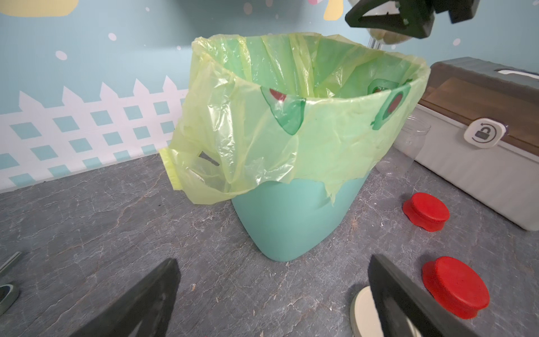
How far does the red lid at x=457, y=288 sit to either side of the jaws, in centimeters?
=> Right 25.6 cm
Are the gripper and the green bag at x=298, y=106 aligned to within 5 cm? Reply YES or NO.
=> NO
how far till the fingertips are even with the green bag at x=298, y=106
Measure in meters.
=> 0.055 m
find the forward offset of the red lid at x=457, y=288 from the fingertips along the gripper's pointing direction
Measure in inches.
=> 3.8 in
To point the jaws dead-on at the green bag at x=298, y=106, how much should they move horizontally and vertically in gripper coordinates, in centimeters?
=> Right 1.6 cm, up 6.5 cm
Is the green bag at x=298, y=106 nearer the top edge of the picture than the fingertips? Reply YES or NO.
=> YES
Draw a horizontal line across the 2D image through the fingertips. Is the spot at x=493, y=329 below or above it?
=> Below
